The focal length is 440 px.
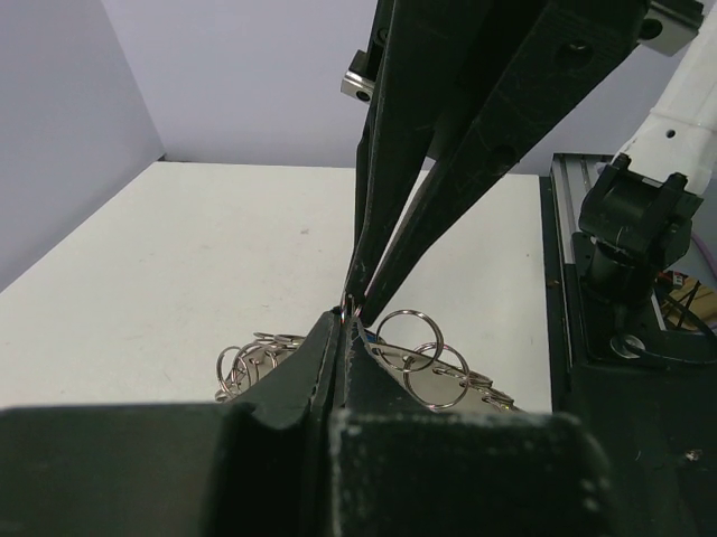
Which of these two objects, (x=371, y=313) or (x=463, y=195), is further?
(x=371, y=313)

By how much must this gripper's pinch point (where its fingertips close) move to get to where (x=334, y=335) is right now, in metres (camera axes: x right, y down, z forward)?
(-0.001, 0.000, -0.030)

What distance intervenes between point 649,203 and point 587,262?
14.7cm

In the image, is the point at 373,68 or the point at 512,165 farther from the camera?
the point at 373,68

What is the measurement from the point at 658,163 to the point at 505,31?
32.7cm

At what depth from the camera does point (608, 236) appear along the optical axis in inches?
15.69

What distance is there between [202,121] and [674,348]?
811mm

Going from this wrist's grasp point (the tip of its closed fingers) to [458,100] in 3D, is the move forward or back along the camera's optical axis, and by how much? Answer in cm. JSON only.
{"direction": "back", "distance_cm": 2.0}

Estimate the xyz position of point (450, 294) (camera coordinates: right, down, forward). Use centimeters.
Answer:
(10.9, 2.4, 50.6)

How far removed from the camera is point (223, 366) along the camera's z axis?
0.463 m

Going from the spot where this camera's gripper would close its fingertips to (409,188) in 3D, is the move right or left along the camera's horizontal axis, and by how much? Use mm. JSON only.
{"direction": "right", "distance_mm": 22}

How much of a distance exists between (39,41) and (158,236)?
1.061 ft

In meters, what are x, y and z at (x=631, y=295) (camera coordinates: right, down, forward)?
(0.279, 0.023, 0.442)

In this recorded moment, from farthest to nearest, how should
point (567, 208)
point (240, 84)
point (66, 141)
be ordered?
1. point (240, 84)
2. point (66, 141)
3. point (567, 208)

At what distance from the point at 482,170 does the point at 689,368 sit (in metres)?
0.402

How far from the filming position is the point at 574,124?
65.8 cm

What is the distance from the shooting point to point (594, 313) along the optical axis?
45.1 centimetres

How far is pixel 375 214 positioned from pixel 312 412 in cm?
8.6

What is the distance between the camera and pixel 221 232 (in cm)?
64.6

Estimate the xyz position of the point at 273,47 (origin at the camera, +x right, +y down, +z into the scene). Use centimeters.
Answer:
(-13.2, -36.3, 70.2)

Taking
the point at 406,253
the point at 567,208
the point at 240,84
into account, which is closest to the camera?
the point at 406,253

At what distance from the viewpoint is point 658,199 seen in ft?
1.170

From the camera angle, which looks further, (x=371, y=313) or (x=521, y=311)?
(x=521, y=311)

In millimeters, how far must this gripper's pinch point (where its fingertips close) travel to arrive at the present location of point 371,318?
20

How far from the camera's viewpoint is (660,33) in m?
0.111

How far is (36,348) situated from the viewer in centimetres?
50.7

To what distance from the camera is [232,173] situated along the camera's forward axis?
2.544 ft
